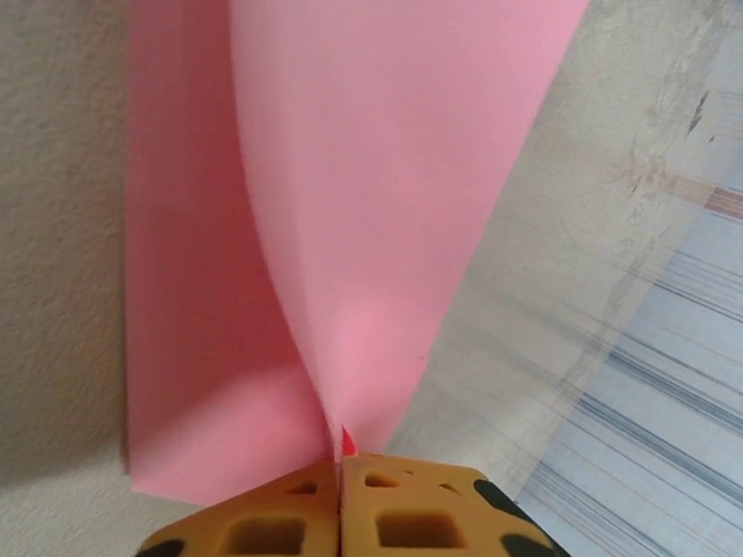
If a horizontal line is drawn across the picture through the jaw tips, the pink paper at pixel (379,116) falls above it.
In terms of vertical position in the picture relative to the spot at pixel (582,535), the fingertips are further up.
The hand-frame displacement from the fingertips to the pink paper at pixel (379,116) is 0.8 centimeters to the right, 6.2 centimeters up and 3.1 centimeters forward.
